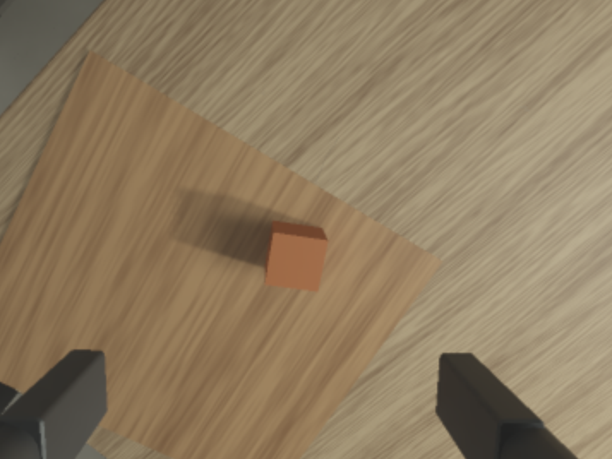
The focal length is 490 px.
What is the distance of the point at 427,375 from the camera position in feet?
1.340

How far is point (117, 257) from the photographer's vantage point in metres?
0.356

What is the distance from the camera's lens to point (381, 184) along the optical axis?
36.2cm

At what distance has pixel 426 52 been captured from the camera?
0.341 meters

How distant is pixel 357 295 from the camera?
38.1cm

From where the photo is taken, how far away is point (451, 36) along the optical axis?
1.114ft

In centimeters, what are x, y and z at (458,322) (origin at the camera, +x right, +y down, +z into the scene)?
(12.2, 7.6, 39.8)

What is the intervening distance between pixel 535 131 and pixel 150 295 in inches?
12.17

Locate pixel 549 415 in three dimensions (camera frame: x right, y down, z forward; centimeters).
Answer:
(21.1, 16.3, 43.0)

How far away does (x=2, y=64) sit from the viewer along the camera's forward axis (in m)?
0.881

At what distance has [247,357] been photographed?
0.387 meters
